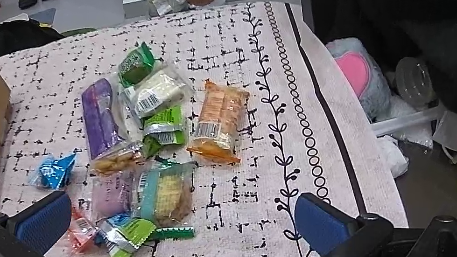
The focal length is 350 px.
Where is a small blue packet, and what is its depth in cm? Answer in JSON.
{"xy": [54, 172], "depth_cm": 33.4}
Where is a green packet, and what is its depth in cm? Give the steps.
Position in the image: (137, 65)
Edge pixels: (120, 78), (151, 53)
Size in pixels = √((151 − 120)² + (78 − 53)²) = 40 px
Physical size ≈ 5.0 cm
Distance = focal length × physical size ÷ size in pixels = 350 × 5.0 ÷ 40 = 43.8 cm
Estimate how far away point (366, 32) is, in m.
0.351
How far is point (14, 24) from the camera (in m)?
1.221
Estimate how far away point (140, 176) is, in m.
0.327
